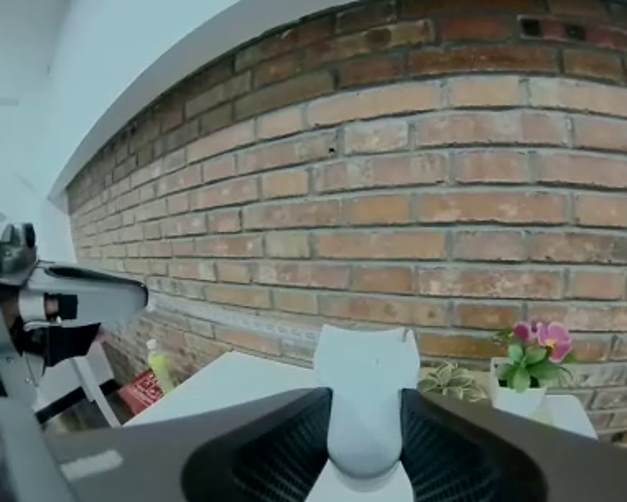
Based on this photo, what's the distance between the point at (371, 50) and the point at (417, 97) (inches)? Digits only.
4.7

Based on this photo, what's the distance between the point at (484, 303) and the point at (321, 320) (inches)? Digits only.
12.0

Based on this photo, what's the distance between the point at (456, 147) and the point at (292, 139) (inches)? Digits only.
11.3

Which of the point at (321, 320) and the point at (417, 97) is at the greater distance from the camera?
point at (321, 320)

